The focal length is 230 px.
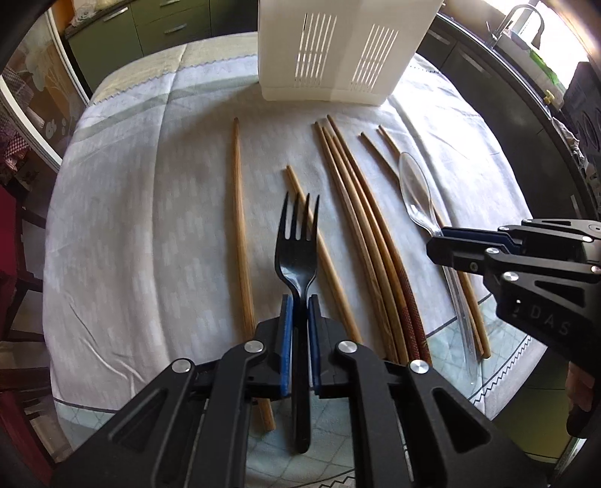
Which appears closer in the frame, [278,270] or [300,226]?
[278,270]

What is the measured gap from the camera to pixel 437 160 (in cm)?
19.3

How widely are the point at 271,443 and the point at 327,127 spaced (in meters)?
0.25

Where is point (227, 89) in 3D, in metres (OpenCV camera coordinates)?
(-0.072, -0.159, 0.188)

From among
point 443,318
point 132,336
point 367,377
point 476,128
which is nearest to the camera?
point 367,377

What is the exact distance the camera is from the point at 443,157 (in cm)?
19.7

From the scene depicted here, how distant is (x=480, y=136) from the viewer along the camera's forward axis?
9.12 inches

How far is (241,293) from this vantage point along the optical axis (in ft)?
0.45

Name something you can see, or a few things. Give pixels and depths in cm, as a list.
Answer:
- black plastic fork [299, 248]: 13.4 cm
- tabletop [132, 225]: 13.9 cm

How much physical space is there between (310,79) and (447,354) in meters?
0.26

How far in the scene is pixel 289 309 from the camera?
10.6 cm

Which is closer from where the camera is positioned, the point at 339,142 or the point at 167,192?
the point at 167,192

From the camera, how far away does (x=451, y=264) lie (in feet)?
0.37

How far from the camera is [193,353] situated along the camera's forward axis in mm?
121

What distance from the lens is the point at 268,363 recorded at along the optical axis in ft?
0.24

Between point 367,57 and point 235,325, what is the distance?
0.23 metres

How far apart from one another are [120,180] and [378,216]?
21.3cm

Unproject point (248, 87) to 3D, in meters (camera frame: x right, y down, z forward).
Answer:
(-0.051, -0.162, 0.191)
